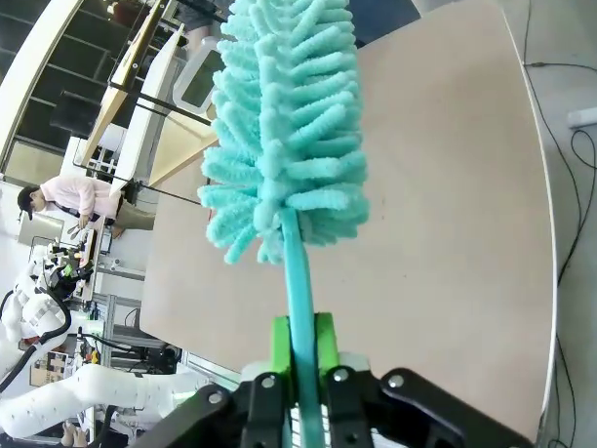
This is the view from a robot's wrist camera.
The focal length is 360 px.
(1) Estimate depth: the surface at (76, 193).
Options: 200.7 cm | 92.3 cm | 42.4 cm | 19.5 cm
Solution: 200.7 cm
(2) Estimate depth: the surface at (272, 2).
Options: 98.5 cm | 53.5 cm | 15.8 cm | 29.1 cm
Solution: 15.8 cm
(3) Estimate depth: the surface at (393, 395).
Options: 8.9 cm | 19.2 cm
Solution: 8.9 cm
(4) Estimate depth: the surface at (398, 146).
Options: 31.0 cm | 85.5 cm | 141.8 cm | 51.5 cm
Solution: 51.5 cm
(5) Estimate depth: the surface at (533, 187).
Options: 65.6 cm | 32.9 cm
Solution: 32.9 cm
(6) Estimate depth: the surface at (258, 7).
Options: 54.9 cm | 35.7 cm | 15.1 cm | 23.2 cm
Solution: 15.1 cm
